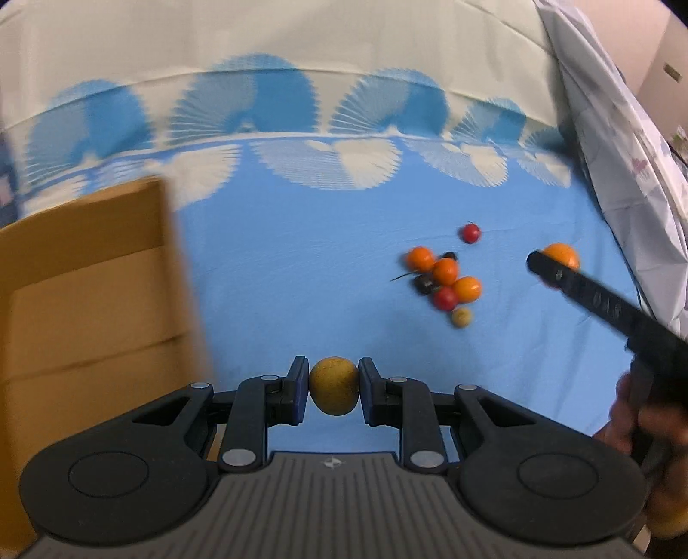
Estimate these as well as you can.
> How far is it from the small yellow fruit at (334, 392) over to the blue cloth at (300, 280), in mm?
About 273 mm, straight-line.
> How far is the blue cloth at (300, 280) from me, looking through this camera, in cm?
Looks like 39.1 cm.
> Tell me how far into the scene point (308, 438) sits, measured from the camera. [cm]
Maybe 29.1 cm.
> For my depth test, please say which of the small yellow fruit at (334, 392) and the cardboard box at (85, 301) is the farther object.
I think the cardboard box.
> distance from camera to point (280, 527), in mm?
Somewhere near 41 mm.
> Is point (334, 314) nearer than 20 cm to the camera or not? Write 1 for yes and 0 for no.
0
